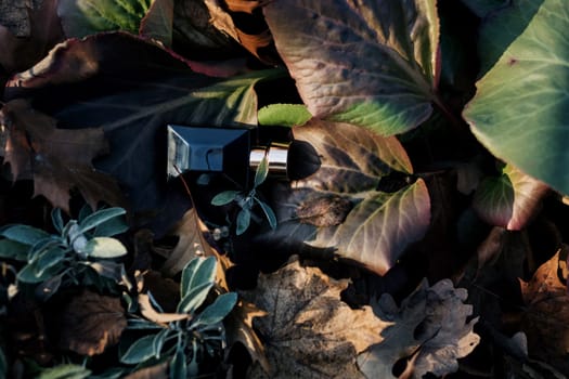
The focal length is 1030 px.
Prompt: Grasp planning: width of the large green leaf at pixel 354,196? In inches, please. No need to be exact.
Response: Maybe 4 in.

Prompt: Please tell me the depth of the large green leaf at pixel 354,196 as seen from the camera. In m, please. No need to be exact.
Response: I'd estimate 0.73 m.

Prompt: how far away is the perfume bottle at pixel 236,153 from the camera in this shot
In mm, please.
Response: Close to 716 mm.

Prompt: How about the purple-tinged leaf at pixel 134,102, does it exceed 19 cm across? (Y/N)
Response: N.

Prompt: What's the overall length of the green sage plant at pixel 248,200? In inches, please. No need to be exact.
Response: Around 2 in long.

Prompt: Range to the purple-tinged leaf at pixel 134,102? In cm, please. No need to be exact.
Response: Around 73 cm.

